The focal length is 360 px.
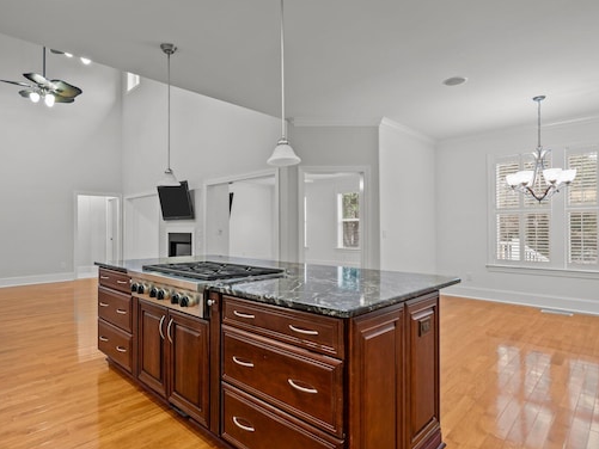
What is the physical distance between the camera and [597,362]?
11.0ft

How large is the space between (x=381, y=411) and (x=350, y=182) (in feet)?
22.6

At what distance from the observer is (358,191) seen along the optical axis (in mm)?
8169

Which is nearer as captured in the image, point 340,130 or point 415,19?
point 415,19

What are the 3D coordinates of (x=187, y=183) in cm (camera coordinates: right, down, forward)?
(-218, -79, 691)

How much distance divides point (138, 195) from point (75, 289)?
250 centimetres

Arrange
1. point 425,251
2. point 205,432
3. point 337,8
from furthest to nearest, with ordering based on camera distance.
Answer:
1. point 425,251
2. point 337,8
3. point 205,432

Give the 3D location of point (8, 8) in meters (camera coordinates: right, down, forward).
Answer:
(-1.94, -1.44, 2.32)

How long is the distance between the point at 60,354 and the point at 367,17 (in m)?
3.89

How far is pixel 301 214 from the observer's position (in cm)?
510

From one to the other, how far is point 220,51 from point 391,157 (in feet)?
10.1

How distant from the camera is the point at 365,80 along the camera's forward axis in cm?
382

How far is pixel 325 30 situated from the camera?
280 centimetres

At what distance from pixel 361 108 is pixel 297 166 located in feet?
3.72

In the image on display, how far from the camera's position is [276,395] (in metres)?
1.60

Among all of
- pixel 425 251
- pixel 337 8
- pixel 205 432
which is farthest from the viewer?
pixel 425 251

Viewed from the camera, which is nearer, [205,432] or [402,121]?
[205,432]

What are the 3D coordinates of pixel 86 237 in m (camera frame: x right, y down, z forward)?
(-5.32, 0.32, 8.75)

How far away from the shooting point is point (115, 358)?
283 cm

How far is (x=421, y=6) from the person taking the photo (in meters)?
2.53

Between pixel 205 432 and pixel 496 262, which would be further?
pixel 496 262

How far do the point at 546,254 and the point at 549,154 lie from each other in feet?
4.79

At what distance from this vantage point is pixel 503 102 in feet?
15.1
